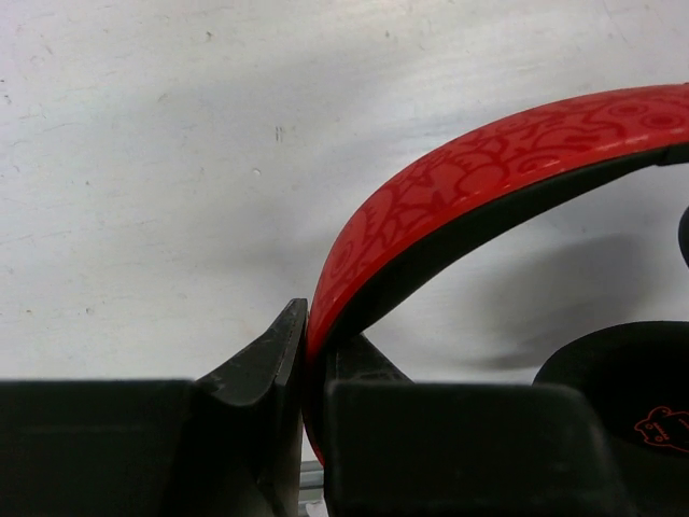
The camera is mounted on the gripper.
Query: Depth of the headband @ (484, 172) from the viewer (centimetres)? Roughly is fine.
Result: It's 8 centimetres away.
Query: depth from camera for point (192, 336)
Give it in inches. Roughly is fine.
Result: 9 inches from the camera.
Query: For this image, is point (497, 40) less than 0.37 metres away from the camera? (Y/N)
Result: Y.
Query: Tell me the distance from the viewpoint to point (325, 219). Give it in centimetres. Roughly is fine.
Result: About 20 centimetres from the camera.
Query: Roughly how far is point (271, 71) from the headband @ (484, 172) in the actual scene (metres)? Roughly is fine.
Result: It's about 0.12 metres.
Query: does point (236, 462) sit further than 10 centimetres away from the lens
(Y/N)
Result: N.
